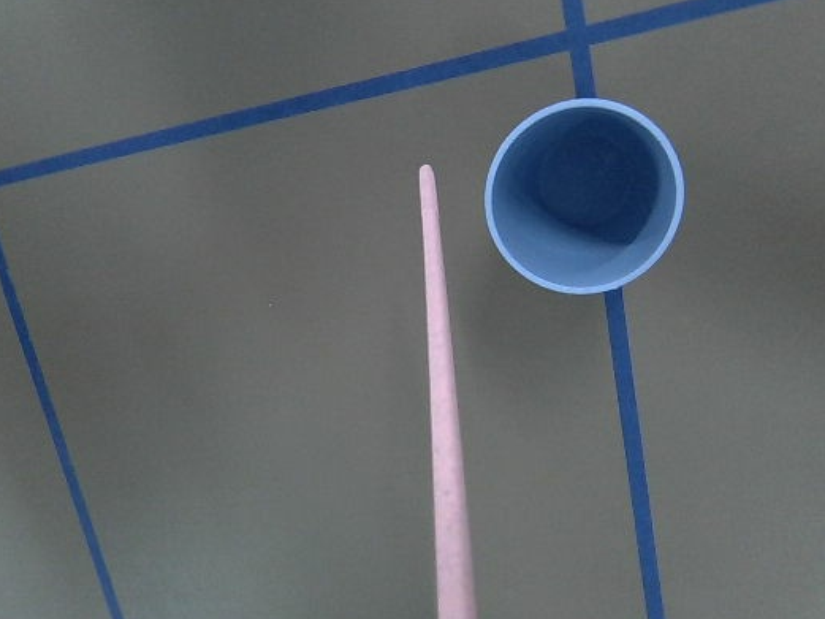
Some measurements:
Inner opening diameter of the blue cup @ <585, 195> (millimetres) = 73
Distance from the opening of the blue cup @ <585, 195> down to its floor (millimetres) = 103
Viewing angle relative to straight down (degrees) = 20
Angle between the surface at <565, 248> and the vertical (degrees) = 7
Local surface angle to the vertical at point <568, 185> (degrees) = 88
